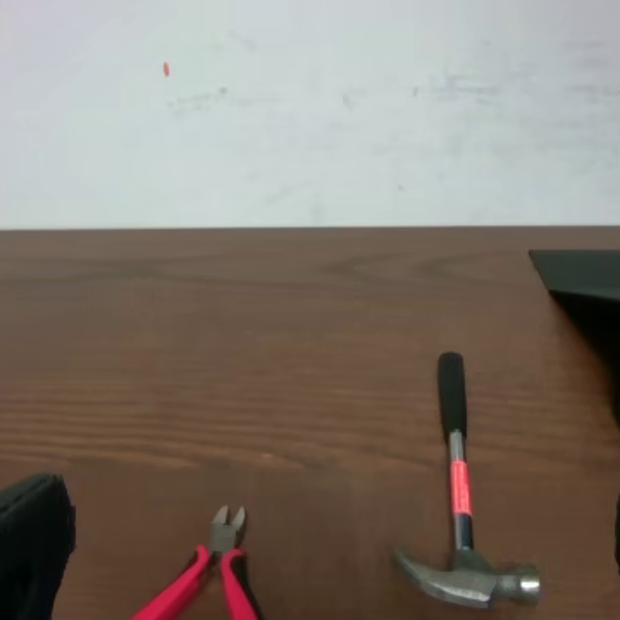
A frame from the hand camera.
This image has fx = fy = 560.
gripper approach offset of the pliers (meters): 0.112
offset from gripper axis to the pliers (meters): left 0.067, down 0.147
